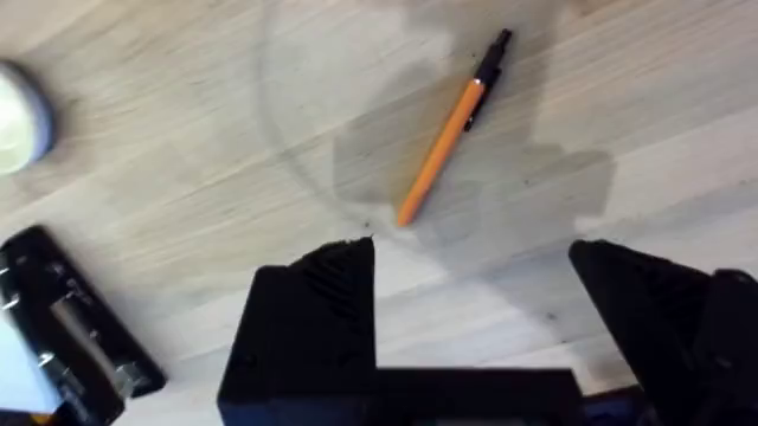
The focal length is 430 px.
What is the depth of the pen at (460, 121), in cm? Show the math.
Physical size ~ 14.4 cm
Opposite edges: (401, 225), (511, 32)
Apparent size = sqrt((511 - 401)**2 + (225 - 32)**2) = 222 px
Distance = focal length * physical size / apparent size = 430 * 14.4 / 222 = 27.9 cm
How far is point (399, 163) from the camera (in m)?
0.304
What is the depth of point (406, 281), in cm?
34.1
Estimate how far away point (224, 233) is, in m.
0.346
